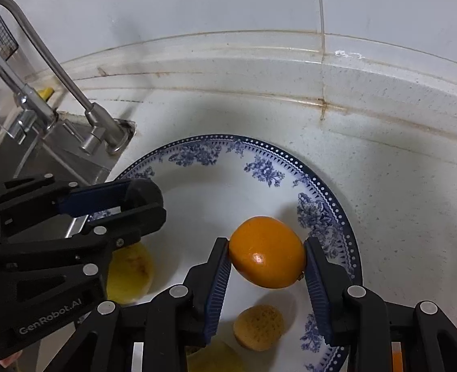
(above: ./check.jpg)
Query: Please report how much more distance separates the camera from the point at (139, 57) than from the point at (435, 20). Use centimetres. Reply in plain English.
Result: Approximately 16.6cm.
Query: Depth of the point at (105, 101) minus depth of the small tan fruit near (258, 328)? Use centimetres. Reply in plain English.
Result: It's 20.7cm farther away.
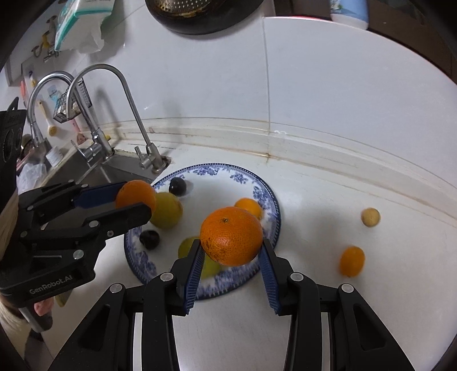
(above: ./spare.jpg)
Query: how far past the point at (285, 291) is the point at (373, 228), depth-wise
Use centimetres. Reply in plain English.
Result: 11.7cm more distance.
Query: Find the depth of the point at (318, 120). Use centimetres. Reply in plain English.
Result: I'd say 23.3cm.
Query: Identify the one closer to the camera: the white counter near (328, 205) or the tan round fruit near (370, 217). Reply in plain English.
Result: The tan round fruit.
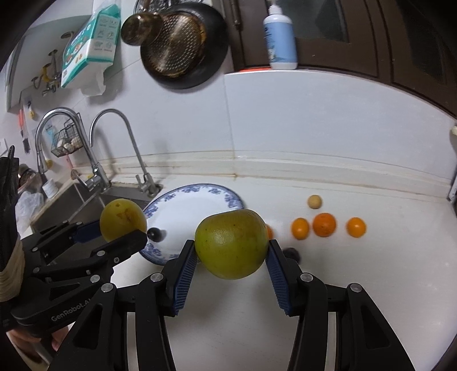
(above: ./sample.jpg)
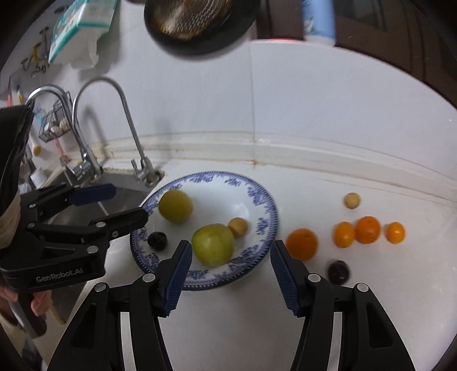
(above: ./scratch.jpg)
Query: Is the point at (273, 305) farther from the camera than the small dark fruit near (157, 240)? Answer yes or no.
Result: No
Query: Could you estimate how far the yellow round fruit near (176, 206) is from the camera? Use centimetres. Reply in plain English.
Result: Depth: 22.5cm.
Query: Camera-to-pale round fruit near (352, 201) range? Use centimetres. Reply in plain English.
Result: The depth is 23.0cm.
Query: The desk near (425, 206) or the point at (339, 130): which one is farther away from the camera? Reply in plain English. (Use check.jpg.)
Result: I think the point at (339, 130).
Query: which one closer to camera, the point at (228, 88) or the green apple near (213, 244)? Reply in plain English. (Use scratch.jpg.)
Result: The green apple near (213, 244) is nearer the lens.
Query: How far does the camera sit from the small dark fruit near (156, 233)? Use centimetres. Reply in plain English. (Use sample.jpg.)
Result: About 28.4cm.
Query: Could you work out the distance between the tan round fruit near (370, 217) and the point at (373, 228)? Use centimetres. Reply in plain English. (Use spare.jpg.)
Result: Close to 2.6cm.
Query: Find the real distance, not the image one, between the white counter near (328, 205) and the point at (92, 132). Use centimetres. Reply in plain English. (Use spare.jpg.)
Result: Looks like 61.3cm.
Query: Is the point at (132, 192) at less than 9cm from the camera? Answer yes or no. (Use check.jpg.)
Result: No
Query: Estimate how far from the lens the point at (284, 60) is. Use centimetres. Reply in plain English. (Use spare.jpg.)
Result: Around 18.6cm.
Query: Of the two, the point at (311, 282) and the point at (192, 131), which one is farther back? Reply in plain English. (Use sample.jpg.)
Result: The farther one is the point at (192, 131).
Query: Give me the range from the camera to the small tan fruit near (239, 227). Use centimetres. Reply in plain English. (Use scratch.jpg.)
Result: Looks like 21.3cm.
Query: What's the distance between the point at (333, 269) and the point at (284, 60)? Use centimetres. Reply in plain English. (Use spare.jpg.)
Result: About 28.0cm apart.
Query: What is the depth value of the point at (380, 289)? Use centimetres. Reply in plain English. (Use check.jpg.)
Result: It's roughly 11.8cm from the lens.
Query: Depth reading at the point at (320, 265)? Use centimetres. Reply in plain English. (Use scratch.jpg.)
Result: The point at (320, 265) sits about 18.2cm away.
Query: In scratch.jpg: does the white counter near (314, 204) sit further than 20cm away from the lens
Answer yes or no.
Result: Yes
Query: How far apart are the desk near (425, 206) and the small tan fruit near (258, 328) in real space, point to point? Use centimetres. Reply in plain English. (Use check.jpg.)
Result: Around 13.2cm, point to point.
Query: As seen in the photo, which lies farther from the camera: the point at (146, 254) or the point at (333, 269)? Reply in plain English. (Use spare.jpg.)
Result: The point at (146, 254) is the more distant one.
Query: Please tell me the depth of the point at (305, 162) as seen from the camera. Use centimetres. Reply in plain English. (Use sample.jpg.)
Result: That's 36.8cm.
